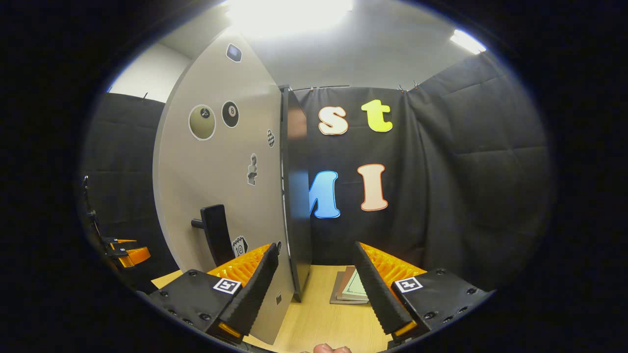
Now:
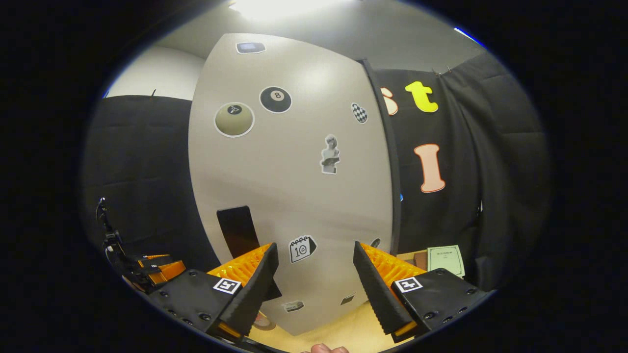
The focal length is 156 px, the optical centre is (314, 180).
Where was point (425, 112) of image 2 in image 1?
[377, 132]
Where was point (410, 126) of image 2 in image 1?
[358, 145]
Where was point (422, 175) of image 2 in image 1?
[363, 193]
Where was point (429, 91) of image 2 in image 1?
[386, 110]
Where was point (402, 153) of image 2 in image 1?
[343, 172]
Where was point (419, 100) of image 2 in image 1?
[373, 119]
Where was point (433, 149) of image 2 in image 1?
[378, 169]
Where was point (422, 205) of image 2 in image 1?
[362, 222]
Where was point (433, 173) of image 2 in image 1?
[375, 193]
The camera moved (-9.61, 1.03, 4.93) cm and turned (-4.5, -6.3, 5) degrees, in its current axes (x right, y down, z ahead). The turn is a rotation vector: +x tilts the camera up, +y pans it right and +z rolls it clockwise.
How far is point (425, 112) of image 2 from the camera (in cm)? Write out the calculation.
In image 1: (377, 132)
Lens distortion: too large to triangulate
Depth by eye: about 29.7 cm
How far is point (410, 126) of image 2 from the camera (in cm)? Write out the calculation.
In image 1: (358, 145)
Lens distortion: too large to triangulate
Depth by eye: about 31.0 cm
